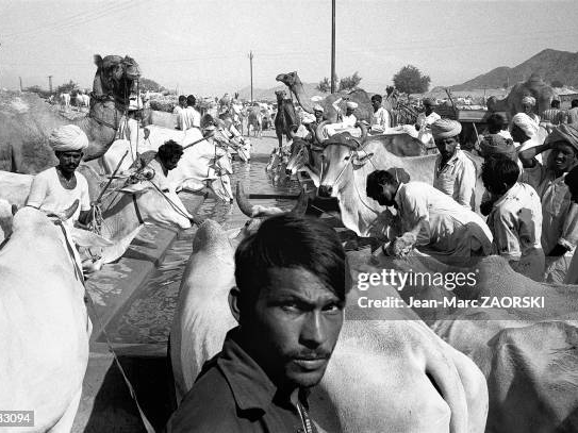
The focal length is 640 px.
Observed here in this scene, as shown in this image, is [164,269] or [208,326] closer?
[208,326]

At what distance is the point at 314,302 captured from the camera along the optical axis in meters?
1.56

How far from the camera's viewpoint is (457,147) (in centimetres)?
656

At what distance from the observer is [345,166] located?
27.5 ft

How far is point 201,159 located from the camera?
10.8 m

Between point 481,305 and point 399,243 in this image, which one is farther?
point 399,243

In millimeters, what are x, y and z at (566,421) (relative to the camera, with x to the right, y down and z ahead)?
(1189, 879, 2755)

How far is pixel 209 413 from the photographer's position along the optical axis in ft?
4.60

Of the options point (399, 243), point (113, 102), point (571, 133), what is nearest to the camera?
point (399, 243)

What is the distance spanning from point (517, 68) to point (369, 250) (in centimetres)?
246

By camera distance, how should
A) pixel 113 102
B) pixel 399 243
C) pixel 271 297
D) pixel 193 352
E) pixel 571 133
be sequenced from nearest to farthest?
pixel 271 297
pixel 193 352
pixel 399 243
pixel 571 133
pixel 113 102

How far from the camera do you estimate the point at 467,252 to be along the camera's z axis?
492 cm

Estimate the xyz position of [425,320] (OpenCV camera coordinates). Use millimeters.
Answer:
(800, 613, 3777)

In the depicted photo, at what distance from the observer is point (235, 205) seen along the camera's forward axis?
37.8ft

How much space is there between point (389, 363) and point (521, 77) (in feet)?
15.3

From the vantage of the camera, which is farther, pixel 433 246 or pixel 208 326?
pixel 433 246

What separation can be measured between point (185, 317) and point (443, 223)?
2239mm

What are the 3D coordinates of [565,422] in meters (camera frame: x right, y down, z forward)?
(1.19, 0.88, 2.76)

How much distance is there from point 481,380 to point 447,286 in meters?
1.20

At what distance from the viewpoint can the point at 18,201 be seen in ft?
19.1

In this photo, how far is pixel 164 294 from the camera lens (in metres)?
6.65

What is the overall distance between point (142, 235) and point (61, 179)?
3.19m

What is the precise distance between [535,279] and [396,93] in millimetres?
15394
